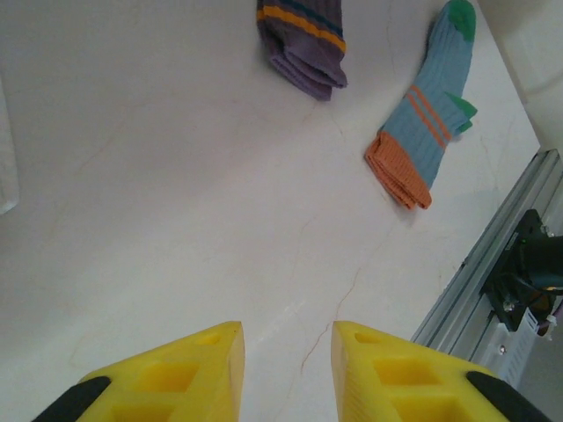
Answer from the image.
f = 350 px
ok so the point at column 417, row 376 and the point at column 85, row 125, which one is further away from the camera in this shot the point at column 85, row 125
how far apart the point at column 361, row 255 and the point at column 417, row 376 9.1 in
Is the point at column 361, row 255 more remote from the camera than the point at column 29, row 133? yes
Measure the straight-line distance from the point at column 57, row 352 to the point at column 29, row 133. 4.4 in
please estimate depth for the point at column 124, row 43 8.4 in
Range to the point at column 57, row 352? 6.6 in
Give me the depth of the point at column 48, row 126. 7.2 in
